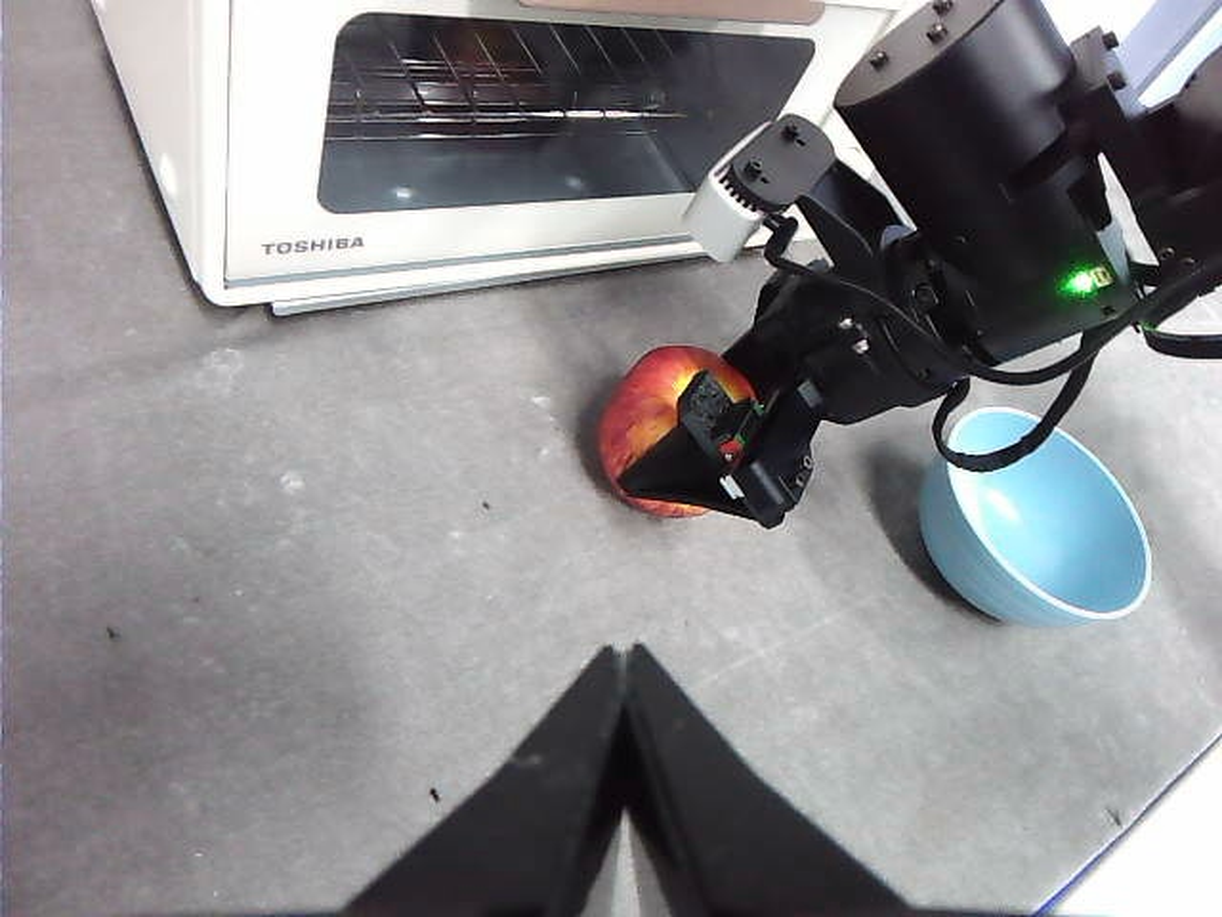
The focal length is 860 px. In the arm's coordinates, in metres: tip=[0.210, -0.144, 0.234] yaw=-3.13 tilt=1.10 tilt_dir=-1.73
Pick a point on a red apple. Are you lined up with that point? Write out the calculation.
Red apple: pixel (642, 411)
Spot straight below the gripper: below the image
Error right in the image ≈ 0.055 m
Error up in the image ≈ 0.202 m
Image right, in the arm's axes = (cos(yaw), sin(yaw)) = (cos(-3.13), sin(-3.13)) = (-1.000, -0.012)
Image up, in the arm's axes = (-sin(yaw), cos(yaw)) = (0.012, -1.000)
Move = error right * image right + error up * image up = 0.055 * (-1.000, -0.012) + 0.202 * (0.012, -1.000) = (-0.053, -0.203) m
New position = tip + move = (0.210, -0.144) + (-0.053, -0.203) = (0.157, -0.347) m
Length of the move = sqrt((-0.053)^2 + (-0.203)^2) = 0.210 m
Lined up (within 0.02 m)? 0.210 >= 0.02, so no
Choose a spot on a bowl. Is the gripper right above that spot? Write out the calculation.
Bowl: pixel (1037, 539)
Spot straight below the gripper: below the image
Error right in the image ≈ 0.306 m
Error up in the image ≈ 0.225 m
Image right, in the arm's axes = (cos(yaw), sin(yaw)) = (cos(-3.13), sin(-3.13)) = (-1.000, -0.012)
Image up, in the arm's axes = (-sin(yaw), cos(yaw)) = (0.012, -1.000)
Move = error right * image right + error up * image up = 0.306 * (-1.000, -0.012) + 0.225 * (0.012, -1.000) = (-0.303, -0.229) m
New position = tip + move = (0.210, -0.144) + (-0.303, -0.229) = (-0.093, -0.373) m
Length of the move = sqrt((-0.303)^2 + (-0.229)^2) = 0.380 m
Lined up (within 0.02 m)? 0.380 >= 0.02, so no
